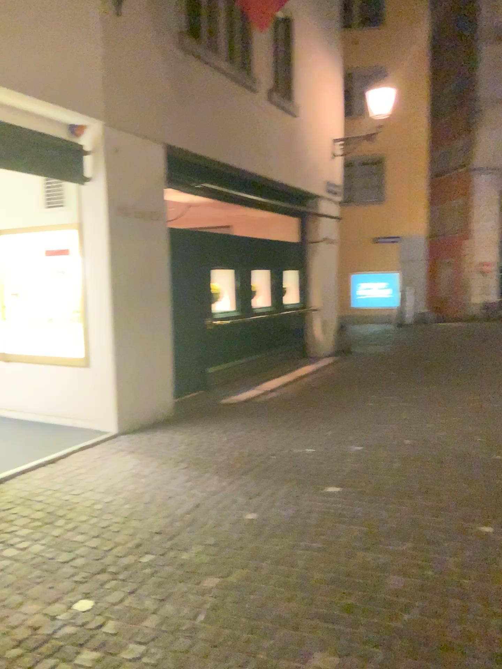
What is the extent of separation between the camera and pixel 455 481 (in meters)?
4.09

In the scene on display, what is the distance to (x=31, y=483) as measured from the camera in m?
4.35

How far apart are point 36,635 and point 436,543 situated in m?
2.15

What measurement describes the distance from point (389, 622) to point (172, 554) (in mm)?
1330

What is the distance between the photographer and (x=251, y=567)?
3025 mm

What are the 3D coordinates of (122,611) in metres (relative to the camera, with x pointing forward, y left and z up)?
(2.69, 0.62, -1.38)

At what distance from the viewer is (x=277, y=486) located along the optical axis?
423 cm

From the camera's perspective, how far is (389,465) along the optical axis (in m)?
4.48

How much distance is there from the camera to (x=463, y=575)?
2.84m

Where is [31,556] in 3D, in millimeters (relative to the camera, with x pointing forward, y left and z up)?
(3264, 1283, -1348)

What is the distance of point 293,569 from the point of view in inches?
117

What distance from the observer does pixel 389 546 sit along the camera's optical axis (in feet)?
10.4

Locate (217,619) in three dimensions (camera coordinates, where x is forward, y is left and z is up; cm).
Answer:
(257, 15, -135)

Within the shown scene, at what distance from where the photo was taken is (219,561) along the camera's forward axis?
10.2 feet
